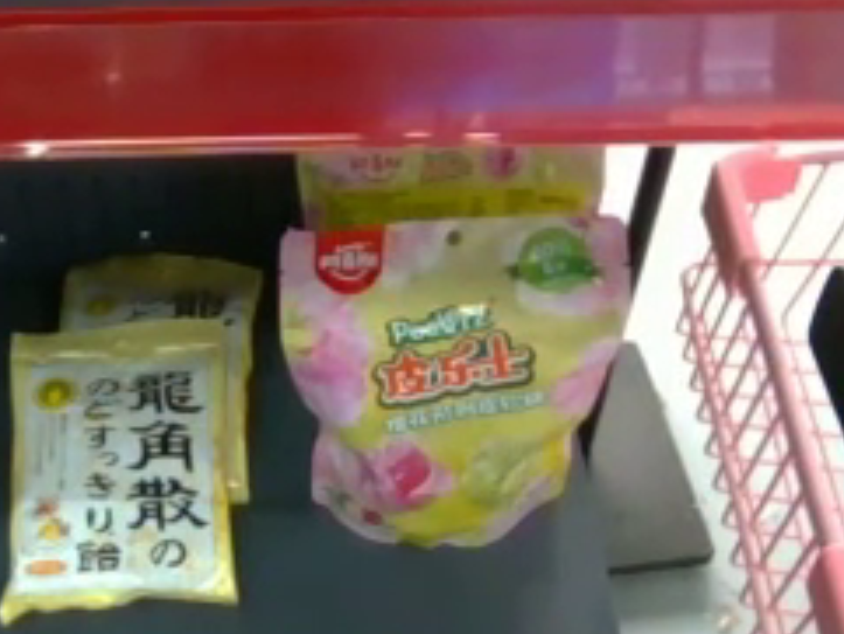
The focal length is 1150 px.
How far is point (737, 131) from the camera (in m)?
0.32
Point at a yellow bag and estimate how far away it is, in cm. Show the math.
Pixel: (117, 390)
Opposite edges: (106, 326), (117, 603)
Span in the image = √((117 - 106)² + (603 - 326)²) = 277 px
Real span ≈ 17.4 cm
Depth = focal length · real span / span in the image = 1150 · 17.4 / 277 = 72.2 cm
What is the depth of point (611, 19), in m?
0.30
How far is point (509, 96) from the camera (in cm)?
31.2
